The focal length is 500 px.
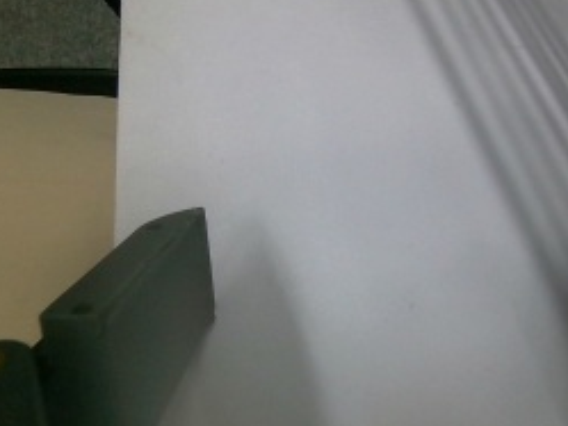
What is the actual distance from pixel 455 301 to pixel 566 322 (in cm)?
2.3

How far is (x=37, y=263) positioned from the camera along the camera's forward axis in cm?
20.9

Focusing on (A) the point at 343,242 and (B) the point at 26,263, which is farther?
(B) the point at 26,263

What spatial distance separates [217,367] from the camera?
0.100 metres

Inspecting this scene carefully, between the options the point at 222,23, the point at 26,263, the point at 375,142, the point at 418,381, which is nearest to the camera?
the point at 418,381

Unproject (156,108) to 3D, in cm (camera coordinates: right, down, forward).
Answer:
(-3.2, -2.7, 13.4)

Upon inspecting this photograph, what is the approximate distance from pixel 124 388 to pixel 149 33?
0.364ft

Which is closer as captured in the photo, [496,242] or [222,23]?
[496,242]

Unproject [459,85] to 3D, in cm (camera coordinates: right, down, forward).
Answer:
(4.6, -3.4, 12.5)

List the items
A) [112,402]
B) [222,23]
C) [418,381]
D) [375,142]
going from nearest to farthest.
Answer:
1. [112,402]
2. [418,381]
3. [375,142]
4. [222,23]

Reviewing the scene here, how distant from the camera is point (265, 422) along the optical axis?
0.094 m

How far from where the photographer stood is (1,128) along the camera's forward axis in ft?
0.780

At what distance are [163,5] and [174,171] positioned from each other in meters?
0.061

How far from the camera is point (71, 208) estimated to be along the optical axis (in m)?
0.216

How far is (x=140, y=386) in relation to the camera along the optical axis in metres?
0.073

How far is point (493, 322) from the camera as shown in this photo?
95 mm

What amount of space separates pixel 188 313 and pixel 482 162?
0.074 m

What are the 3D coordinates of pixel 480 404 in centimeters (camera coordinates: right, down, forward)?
(3.7, 3.6, 8.9)

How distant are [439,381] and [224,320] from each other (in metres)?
0.044

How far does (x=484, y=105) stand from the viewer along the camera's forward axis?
121 millimetres

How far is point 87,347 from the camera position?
65 mm

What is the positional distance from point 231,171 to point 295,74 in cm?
3.4

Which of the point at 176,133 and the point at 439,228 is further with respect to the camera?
the point at 176,133
